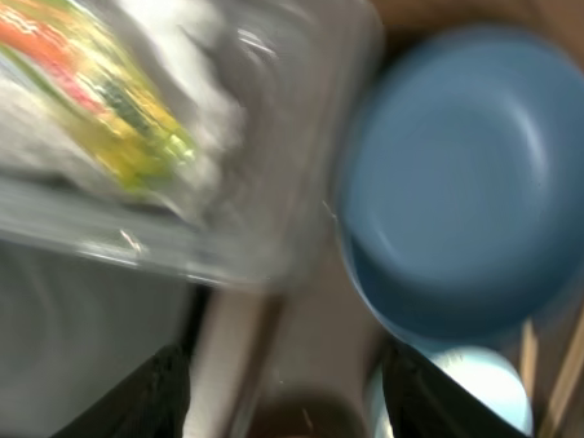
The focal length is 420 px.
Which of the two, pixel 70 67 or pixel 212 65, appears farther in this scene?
pixel 212 65

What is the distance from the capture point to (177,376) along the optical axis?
87mm

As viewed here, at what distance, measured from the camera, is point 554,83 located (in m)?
0.280

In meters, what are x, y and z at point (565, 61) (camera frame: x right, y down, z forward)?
(0.174, -0.100, 0.268)

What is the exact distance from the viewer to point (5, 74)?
200mm

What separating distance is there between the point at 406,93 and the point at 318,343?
0.184 meters

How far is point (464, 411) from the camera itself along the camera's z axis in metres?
0.064

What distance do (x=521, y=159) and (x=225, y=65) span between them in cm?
22.6

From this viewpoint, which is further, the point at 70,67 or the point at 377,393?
the point at 377,393

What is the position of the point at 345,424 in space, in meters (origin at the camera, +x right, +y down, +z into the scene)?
(0.042, 0.160, 0.328)

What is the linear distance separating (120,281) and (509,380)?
0.925 feet

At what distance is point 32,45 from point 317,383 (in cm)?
27.7

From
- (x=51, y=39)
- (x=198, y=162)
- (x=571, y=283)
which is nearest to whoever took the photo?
(x=51, y=39)

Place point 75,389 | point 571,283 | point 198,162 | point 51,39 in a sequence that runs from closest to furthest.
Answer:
point 51,39 → point 198,162 → point 75,389 → point 571,283

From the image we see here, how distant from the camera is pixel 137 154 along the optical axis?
220 millimetres

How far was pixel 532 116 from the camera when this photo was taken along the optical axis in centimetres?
30.2

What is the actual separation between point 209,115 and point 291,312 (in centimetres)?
14.5

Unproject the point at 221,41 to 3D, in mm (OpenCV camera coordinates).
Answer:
(-42, -105, 246)

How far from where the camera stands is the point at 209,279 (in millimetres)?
278

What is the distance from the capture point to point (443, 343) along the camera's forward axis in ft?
0.905

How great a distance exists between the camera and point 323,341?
1.014 feet

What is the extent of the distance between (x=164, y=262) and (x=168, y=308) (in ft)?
0.102

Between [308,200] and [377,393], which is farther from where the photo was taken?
[377,393]
